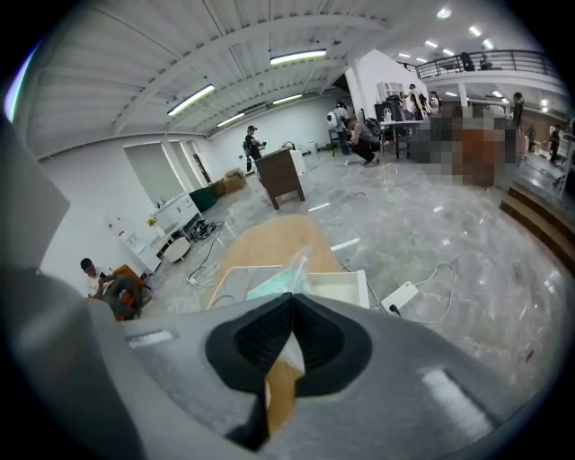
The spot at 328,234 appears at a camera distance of 1.2 m.
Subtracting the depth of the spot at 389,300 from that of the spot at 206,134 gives 3.9 m.
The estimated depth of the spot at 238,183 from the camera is 4.3 m.
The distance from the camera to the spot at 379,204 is 1.3 m.
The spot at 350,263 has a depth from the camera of 0.9 m.
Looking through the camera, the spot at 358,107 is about 3.2 m away.
